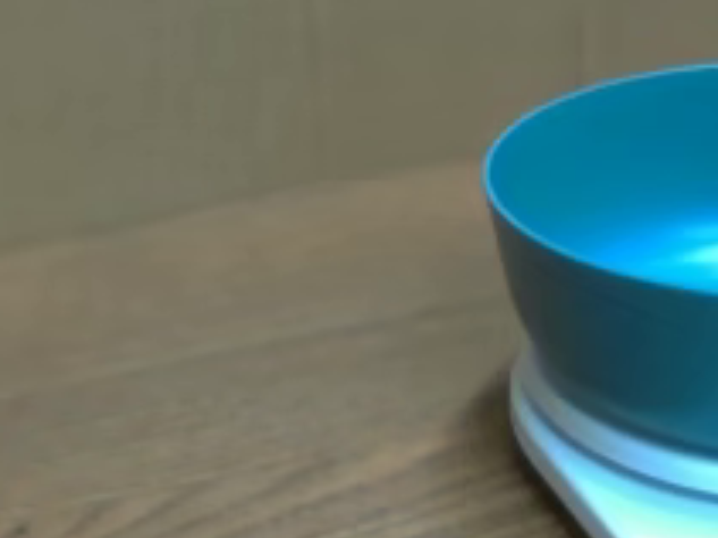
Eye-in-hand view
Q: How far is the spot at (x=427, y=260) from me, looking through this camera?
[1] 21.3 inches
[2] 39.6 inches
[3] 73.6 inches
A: [1] 21.3 inches
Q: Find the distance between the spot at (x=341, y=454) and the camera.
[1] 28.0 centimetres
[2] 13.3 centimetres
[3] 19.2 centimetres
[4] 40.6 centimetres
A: [4] 40.6 centimetres
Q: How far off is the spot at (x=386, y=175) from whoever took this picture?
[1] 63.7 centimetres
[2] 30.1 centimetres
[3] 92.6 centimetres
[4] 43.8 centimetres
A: [1] 63.7 centimetres
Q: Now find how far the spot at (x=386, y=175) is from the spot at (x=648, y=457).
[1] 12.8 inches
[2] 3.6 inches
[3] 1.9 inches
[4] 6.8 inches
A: [1] 12.8 inches
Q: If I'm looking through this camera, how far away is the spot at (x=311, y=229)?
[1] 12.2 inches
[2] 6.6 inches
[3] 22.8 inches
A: [3] 22.8 inches
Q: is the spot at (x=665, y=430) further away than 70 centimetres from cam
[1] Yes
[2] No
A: [2] No
